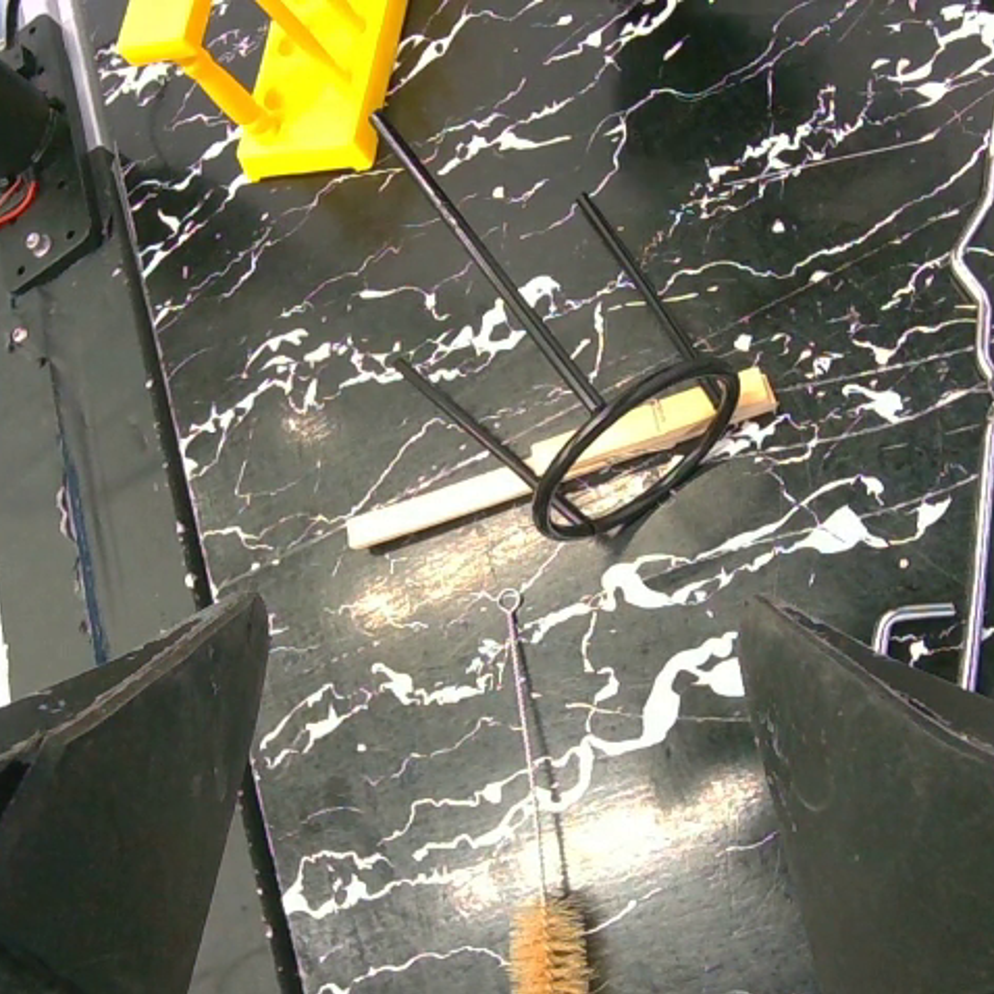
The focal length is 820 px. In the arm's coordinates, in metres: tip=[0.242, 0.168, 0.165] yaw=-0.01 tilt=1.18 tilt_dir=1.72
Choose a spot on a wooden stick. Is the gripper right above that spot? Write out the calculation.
Wooden stick: pixel (678, 416)
Where the gripper would land: (659, 676)
Offset right in the picture ≈ 0.015 m
Offset up in the picture ≈ 0.090 m
Picture right, in the arm's axes = (cos(yaw), sin(yaw)) = (cos(-0.01), sin(-0.01)) = (1.000, -0.010)
Picture up, in the arm's axes = (-sin(yaw), cos(yaw)) = (0.010, 1.000)
Move = offset right × picture right + offset up × picture up = 0.015 × (1.000, -0.010) + 0.090 × (0.010, 1.000) = (0.016, 0.090) m
New position = tip + move = (0.242, 0.168) + (0.016, 0.090) = (0.258, 0.258) m
Distance to move = √(0.016² + 0.090²) = 0.091 m
Lined up (within 0.02 m)? 0.091 ≥ 0.02, so no
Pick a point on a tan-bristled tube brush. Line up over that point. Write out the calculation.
Tan-bristled tube brush: pixel (550, 957)
Where the gripper would land: (659, 676)
Offset right in the picture ≈ -0.039 m
Offset up in the picture ≈ -0.090 m
Picture right, in the arm's axes = (cos(yaw), sin(yaw)) = (cos(-0.01), sin(-0.01)) = (1.000, -0.010)
Picture up, in the arm's axes = (-sin(yaw), cos(yaw)) = (0.010, 1.000)
Move = offset right × picture right + offset up × picture up = -0.039 × (1.000, -0.010) + (-0.090) × (0.010, 1.000) = (-0.040, -0.090) m
New position = tip + move = (0.242, 0.168) + (-0.040, -0.090) = (0.202, 0.078) m
Distance to move = √((-0.040)² + (-0.090)²) = 0.098 m
Lined up to begin with (within 0.02 m)? 0.098 ≥ 0.02, so no
